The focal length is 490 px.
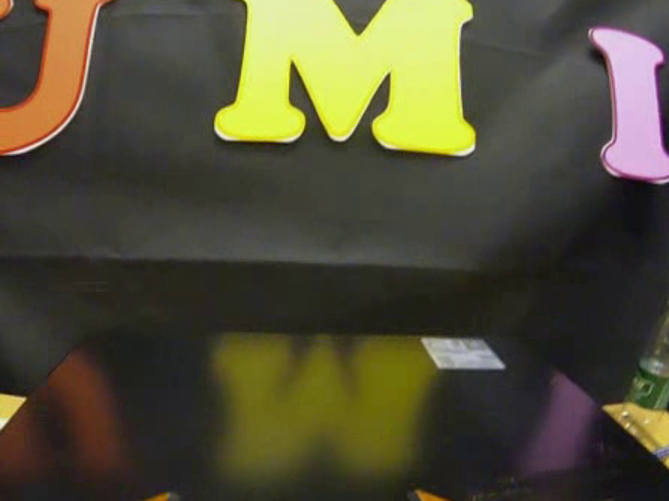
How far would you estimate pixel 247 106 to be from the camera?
53.0 centimetres

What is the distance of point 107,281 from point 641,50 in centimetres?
87.0

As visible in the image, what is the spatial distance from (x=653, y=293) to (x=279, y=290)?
23.12 inches

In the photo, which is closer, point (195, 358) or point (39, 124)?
point (195, 358)

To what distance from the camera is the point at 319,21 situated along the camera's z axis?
53.0 cm

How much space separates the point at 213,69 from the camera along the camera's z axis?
517 millimetres

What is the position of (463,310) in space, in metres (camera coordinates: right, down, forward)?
(0.167, 0.084, 0.597)

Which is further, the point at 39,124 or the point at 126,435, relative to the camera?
the point at 39,124

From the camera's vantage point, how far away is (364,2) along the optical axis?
539mm

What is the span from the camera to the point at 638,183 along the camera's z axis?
2.009 feet

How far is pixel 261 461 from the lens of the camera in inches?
6.28

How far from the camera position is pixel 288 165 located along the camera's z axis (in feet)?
1.786

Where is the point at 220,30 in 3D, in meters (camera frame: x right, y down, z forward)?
(-0.130, -0.307, 0.511)

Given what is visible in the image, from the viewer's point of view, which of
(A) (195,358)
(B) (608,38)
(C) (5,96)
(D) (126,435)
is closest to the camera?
(D) (126,435)

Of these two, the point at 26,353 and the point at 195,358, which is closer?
the point at 195,358

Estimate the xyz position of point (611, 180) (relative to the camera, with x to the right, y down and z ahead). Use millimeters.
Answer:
(400, -129, 606)

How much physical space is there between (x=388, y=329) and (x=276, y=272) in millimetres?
161

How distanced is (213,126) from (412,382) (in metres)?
0.420

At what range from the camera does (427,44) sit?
1.822 ft

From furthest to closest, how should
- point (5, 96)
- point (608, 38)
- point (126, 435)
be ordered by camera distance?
point (608, 38) → point (5, 96) → point (126, 435)

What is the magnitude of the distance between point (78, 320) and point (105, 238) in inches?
4.90

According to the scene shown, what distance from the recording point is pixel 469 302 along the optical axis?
0.597 metres

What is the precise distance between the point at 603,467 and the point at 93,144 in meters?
0.581
